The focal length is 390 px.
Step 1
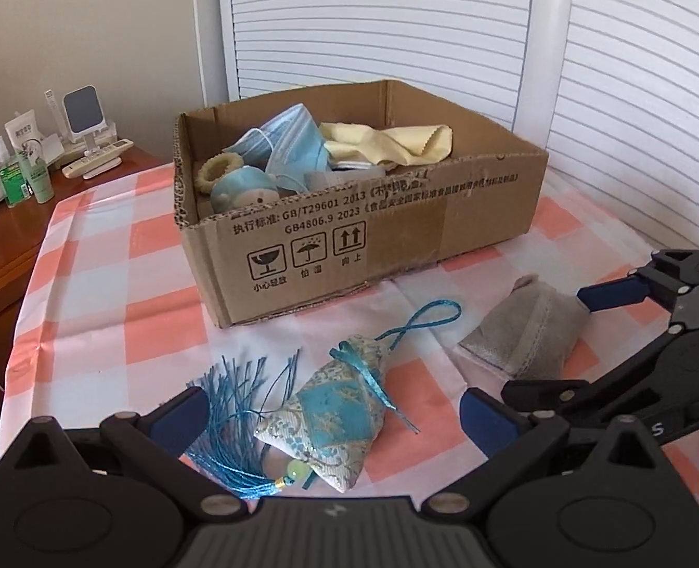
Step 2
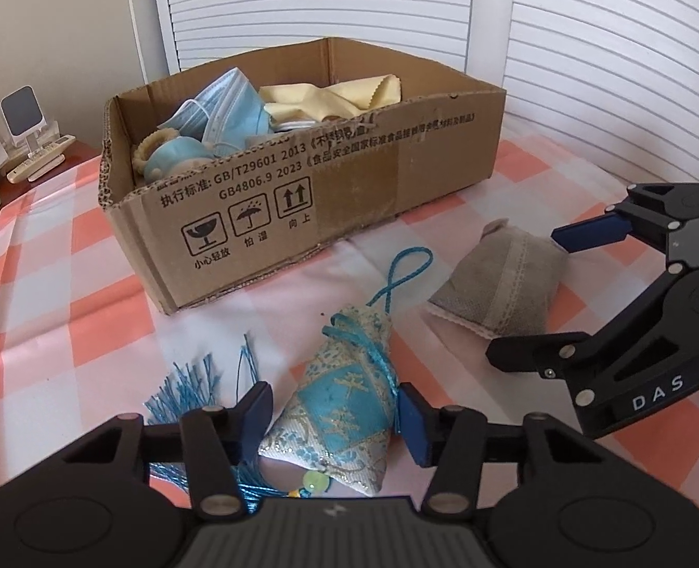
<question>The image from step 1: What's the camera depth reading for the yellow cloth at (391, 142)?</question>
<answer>Roughly 33.3 centimetres.</answer>
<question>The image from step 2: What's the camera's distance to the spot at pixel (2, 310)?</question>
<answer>19.3 centimetres, roughly.</answer>
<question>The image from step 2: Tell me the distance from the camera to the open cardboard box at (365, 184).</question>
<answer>The camera is 21.2 centimetres from the open cardboard box at (365, 184).</answer>
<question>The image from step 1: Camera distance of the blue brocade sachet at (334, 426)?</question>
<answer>About 15.5 centimetres from the camera.</answer>
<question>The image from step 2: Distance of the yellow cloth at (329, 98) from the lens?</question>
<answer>Somewhere near 29.4 centimetres.</answer>
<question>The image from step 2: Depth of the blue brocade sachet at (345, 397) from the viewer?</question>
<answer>The camera is 13.2 centimetres from the blue brocade sachet at (345, 397).</answer>
